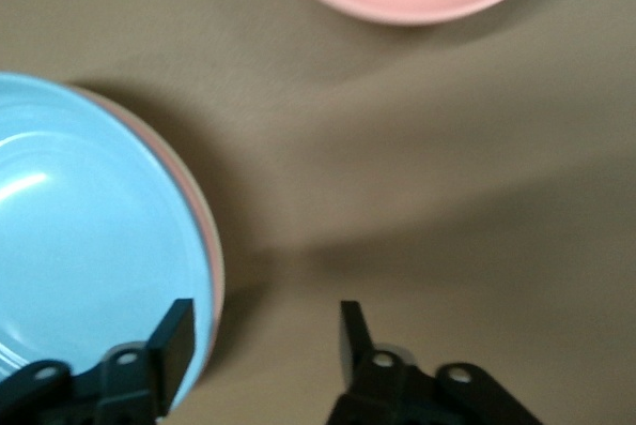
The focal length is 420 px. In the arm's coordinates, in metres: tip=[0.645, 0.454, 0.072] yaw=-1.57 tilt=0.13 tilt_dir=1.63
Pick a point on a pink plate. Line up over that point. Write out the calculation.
Pink plate: pixel (205, 234)
Where the gripper would land: (292, 263)
Offset right in the picture ≈ -0.036 m
Offset up in the picture ≈ 0.026 m
Picture right, in the arm's axes = (cos(yaw), sin(yaw)) = (cos(-1.57), sin(-1.57)) = (0.001, -1.000)
Picture up, in the arm's axes = (-sin(yaw), cos(yaw)) = (1.000, 0.001)
Move = offset right × picture right + offset up × picture up = -0.036 × (0.001, -1.000) + 0.026 × (1.000, 0.001) = (0.026, 0.036) m
Goal = tip + move = (0.645, 0.454) + (0.026, 0.036) = (0.671, 0.490) m
Distance to move = √(0.026² + 0.036²) = 0.044 m
Lined up before the move (within 0.02 m)? 0.044 ≥ 0.02, so no
